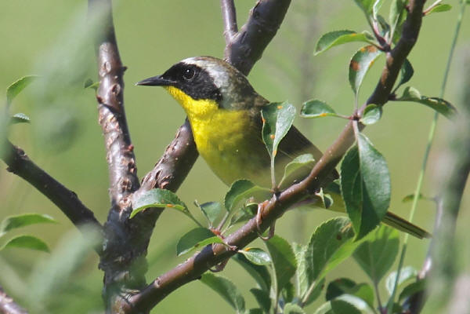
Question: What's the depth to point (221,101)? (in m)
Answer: Its depth is about 0.366 m.

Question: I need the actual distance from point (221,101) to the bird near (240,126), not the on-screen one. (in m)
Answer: Roughly 0.019 m.

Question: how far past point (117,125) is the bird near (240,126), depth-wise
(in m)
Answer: The bird near (240,126) is 0.066 m farther back.

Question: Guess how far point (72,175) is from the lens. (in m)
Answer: 0.158 m.

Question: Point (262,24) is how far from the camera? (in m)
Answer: I'd estimate 0.290 m.

